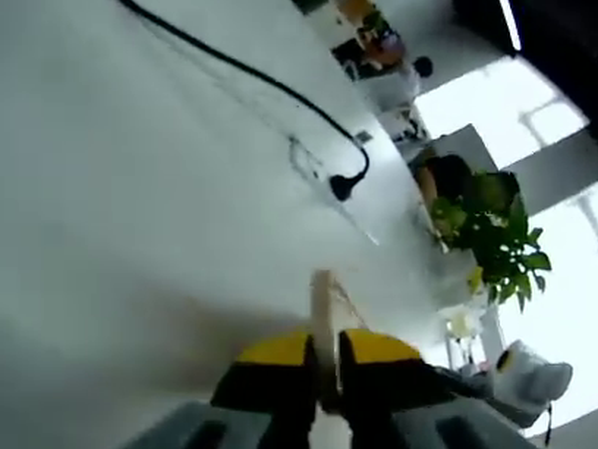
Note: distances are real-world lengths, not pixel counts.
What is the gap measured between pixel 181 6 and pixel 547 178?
3136 millimetres

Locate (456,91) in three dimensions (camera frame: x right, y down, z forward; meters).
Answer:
(2.127, -1.788, 3.491)

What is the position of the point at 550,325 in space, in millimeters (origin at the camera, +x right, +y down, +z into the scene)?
(1914, 855, 1701)

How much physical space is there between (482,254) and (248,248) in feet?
2.697

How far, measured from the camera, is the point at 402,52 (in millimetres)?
2531

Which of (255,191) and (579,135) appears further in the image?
(579,135)

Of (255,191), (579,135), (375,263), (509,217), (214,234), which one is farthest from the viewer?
(579,135)

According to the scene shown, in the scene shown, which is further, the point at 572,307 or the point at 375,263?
the point at 572,307

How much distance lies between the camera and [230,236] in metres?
0.202

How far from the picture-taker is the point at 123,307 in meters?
0.121

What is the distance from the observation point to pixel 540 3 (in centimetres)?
192.9

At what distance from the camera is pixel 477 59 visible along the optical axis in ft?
11.373

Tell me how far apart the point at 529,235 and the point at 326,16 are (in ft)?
7.591

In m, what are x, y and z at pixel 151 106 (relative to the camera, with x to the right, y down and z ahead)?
(-0.099, -0.074, 0.174)

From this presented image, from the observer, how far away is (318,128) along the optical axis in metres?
0.431

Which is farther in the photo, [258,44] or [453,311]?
[453,311]

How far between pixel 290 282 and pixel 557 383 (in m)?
0.251

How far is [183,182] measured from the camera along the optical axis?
182mm

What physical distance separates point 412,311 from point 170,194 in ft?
1.503

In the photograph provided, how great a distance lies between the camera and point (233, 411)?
68 mm

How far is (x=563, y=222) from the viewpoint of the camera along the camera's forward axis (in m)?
1.950

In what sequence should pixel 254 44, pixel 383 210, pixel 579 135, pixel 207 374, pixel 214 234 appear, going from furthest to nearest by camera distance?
pixel 579 135, pixel 383 210, pixel 254 44, pixel 214 234, pixel 207 374

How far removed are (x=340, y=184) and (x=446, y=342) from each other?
1.755 feet
